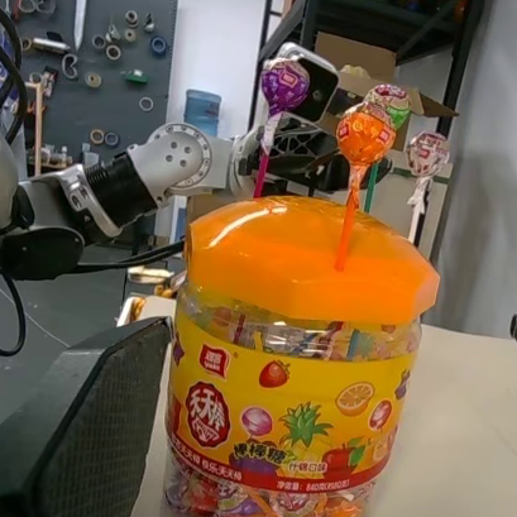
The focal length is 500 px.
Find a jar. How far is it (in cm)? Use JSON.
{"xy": [288, 373], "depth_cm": 22.7}
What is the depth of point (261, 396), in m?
0.231
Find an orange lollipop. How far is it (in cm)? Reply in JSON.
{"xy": [364, 133], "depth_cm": 20.4}
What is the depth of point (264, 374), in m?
0.228
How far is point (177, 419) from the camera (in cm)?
25.9
